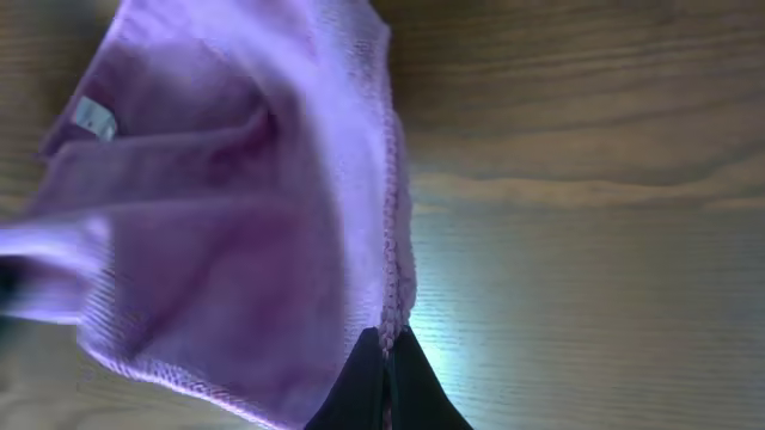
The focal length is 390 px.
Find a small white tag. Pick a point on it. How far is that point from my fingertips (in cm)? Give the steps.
Where the fingertips would meet: pixel (378, 355), depth ~ 9.5 cm
Small white tag: pixel (89, 116), depth ~ 27.2 cm
Forward = object depth - fingertip depth = 27.2 - 9.5 = 17.7 cm
Right of the fingertips ~ -20.5 cm
Down from the fingertips ~ -10.3 cm
Straight-line distance = sqrt(forward**2 + right**2 + down**2) = sqrt(17.7**2 + (-20.5)**2 + (-10.3)**2) = 29.0 cm
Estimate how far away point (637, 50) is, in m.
0.201
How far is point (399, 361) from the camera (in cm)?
7.5
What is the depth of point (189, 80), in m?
0.256
